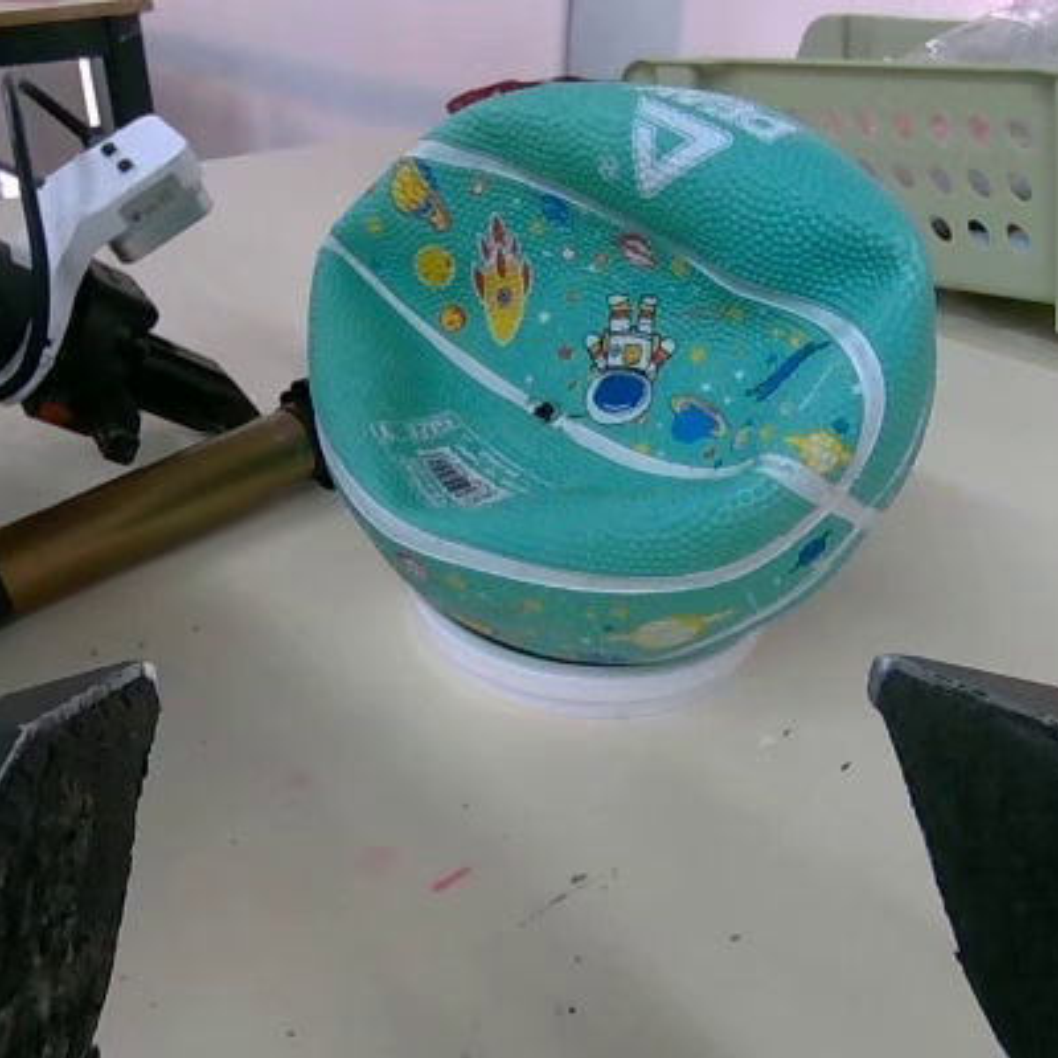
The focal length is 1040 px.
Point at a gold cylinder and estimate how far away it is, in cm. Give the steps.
Position in the image: (133, 517)
Edges: (137, 472), (168, 545)
Span in the image = sqrt((168 - 137)^2 + (545 - 472)^2) = 79 px
Actual span ≈ 2.9 cm
Depth = focal length * actual span / span in the image = 1040 * 2.9 / 79 = 38.2 cm
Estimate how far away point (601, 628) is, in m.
0.26
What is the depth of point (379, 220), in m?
0.30
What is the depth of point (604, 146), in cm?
26.7
